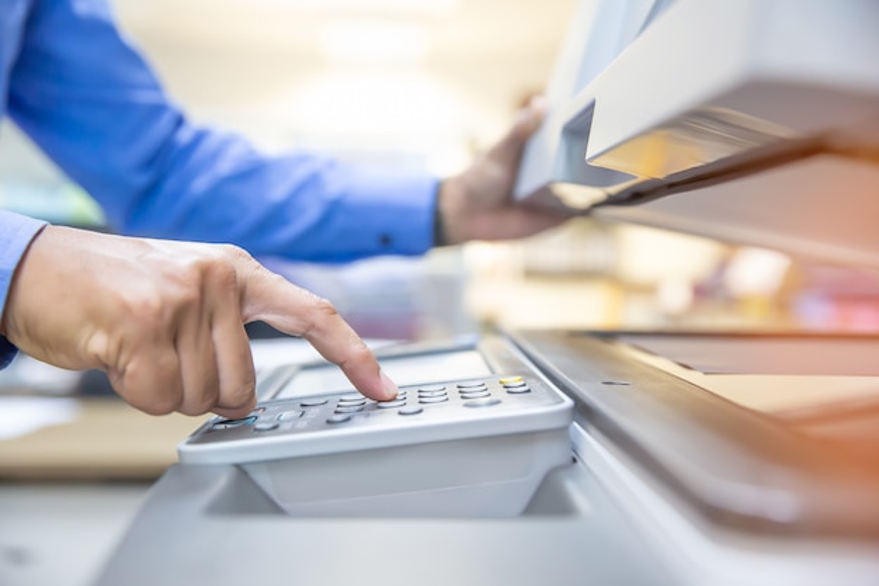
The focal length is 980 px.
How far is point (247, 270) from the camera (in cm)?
50.5
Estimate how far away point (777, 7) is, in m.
0.375
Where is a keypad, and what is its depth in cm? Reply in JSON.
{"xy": [375, 409], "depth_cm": 50.8}
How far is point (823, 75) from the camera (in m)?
0.378
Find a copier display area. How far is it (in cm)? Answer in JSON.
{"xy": [398, 439], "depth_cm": 47.6}
